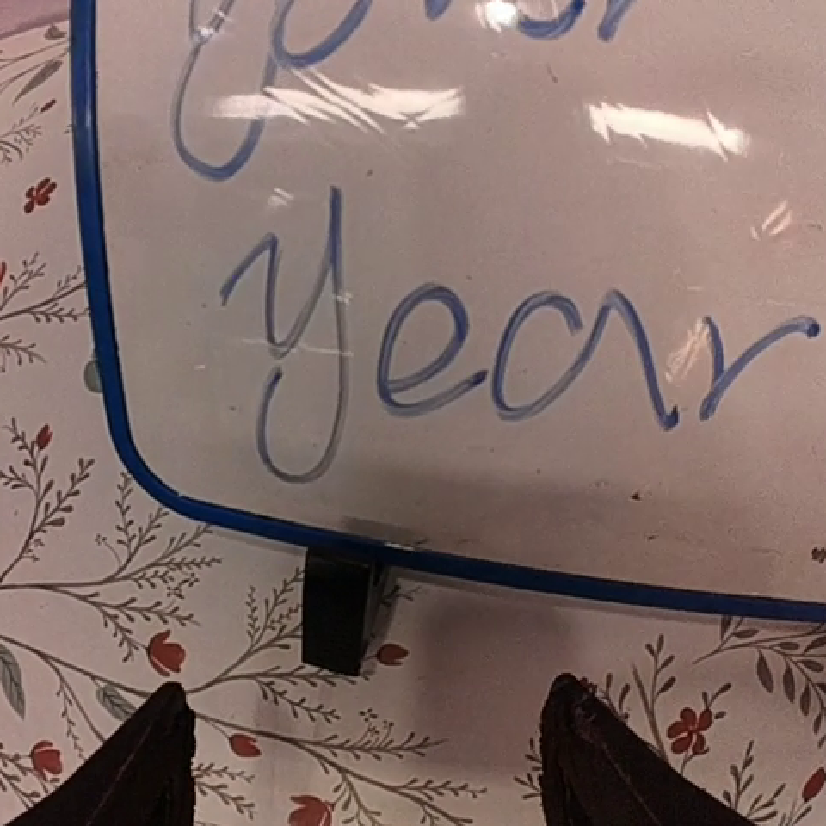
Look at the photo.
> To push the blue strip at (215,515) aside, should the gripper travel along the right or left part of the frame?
left
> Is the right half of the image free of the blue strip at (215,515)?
yes
